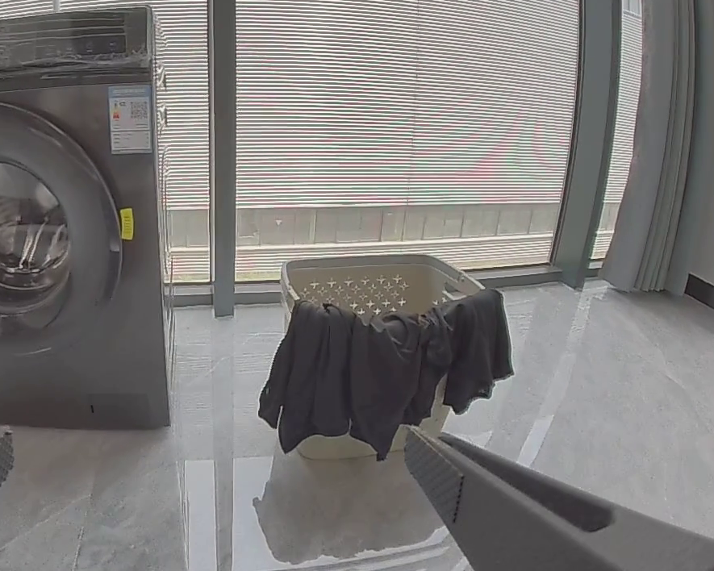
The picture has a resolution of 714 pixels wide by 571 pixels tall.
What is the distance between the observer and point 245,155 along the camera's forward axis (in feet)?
4.144

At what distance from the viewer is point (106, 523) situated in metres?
0.595

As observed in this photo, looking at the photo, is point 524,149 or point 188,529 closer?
point 188,529

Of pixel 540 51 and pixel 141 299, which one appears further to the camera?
pixel 540 51

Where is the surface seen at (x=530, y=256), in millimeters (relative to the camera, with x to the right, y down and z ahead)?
(767, -112, 1905)

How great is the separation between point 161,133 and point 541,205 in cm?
162.9

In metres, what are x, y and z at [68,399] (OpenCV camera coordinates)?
(-0.554, 0.254, 0.704)

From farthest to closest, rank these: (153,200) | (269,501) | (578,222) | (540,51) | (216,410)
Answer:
1. (578,222)
2. (540,51)
3. (216,410)
4. (269,501)
5. (153,200)

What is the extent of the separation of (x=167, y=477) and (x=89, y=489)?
0.497 feet

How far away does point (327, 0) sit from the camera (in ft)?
3.778

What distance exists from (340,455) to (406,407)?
19.6 cm

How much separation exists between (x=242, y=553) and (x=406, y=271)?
663 mm

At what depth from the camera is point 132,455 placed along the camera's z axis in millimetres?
745

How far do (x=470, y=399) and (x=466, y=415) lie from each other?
0.753ft

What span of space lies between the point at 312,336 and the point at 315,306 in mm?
48

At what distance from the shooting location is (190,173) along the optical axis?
119.9 cm

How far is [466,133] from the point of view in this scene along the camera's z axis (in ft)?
5.027

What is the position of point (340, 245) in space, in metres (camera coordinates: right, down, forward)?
(-0.055, -0.141, 1.530)

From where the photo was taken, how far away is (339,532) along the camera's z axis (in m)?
0.708

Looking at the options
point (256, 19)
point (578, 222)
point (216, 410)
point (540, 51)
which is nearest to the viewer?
point (216, 410)

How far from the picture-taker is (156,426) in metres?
0.803

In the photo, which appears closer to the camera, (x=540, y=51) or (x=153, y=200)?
(x=153, y=200)

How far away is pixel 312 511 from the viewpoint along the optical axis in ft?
2.420
